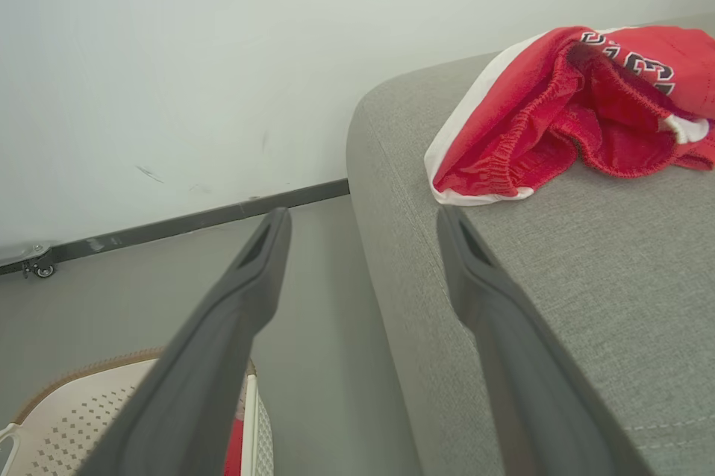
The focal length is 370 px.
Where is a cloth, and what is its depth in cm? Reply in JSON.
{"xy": [613, 96], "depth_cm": 24.2}
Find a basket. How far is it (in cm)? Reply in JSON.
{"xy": [56, 428], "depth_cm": 45.8}
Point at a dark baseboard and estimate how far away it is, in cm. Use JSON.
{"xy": [102, 243], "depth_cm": 90.7}
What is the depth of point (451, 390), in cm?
24.1
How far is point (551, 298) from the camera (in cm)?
21.9
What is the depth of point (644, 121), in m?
0.238
